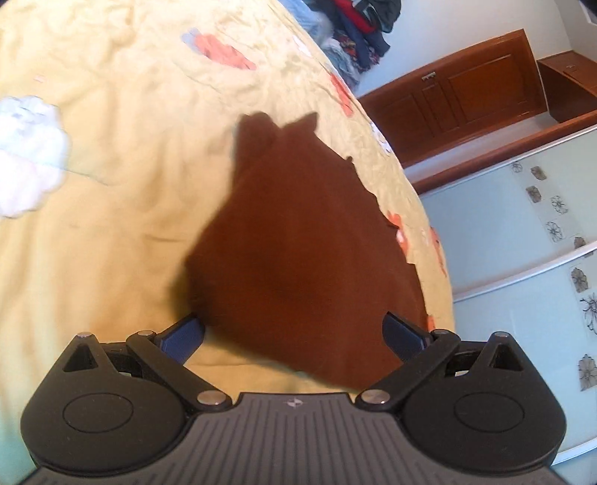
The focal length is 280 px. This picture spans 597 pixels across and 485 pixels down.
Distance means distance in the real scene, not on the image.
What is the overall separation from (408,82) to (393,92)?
176 millimetres

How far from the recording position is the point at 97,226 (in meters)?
0.115

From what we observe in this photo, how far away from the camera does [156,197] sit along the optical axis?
148mm

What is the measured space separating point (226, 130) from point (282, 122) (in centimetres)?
9.9

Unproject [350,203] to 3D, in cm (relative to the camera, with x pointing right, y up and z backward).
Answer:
(7.2, 5.8, -34.7)

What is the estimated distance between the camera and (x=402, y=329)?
0.114m

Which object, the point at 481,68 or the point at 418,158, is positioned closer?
the point at 481,68

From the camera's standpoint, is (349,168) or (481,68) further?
(481,68)

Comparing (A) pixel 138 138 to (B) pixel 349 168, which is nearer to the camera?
(A) pixel 138 138

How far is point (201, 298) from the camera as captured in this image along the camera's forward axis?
15.1 centimetres

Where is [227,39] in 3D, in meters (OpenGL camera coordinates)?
(-0.079, 0.249, -0.255)

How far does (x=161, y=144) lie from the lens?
0.159 meters

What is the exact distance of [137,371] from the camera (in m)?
0.081

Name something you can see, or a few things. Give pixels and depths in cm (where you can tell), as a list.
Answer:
- wooden door (466, 97): 192.9 cm
- yellow bedspread (97, 243): 11.4 cm
- dark brown garment (299, 254)

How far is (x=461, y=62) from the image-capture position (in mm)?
1681

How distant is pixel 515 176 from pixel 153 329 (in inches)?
68.21

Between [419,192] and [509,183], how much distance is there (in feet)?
1.959

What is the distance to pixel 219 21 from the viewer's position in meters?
0.255
